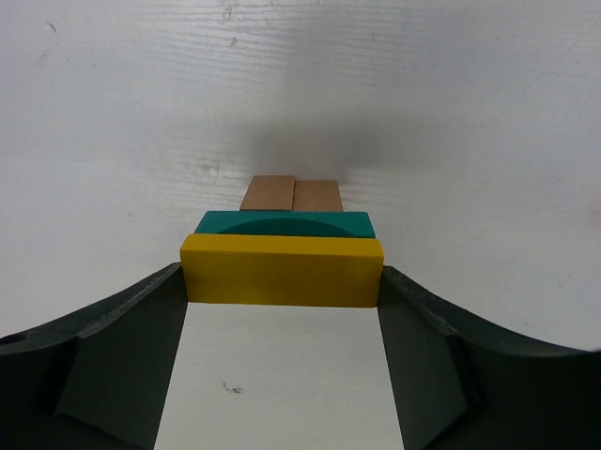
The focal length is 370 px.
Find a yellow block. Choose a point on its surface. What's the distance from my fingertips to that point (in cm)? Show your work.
Where the fingertips would meet: pixel (283, 272), depth: about 14.9 cm
Yellow block: pixel (228, 267), depth: about 13.6 cm
Ahead = object depth - fingertip depth = 13.6 - 14.9 = -1.3 cm
Right of the fingertips: about -2.0 cm
Down from the fingertips: about -0.3 cm
Distance = sqrt(ahead^2 + right^2 + down^2) = sqrt((-1.3)^2 + (-2.0)^2 + (-0.3)^2) = 2.4 cm
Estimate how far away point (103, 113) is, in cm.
20.1
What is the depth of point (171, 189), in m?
0.220
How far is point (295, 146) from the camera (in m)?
0.206
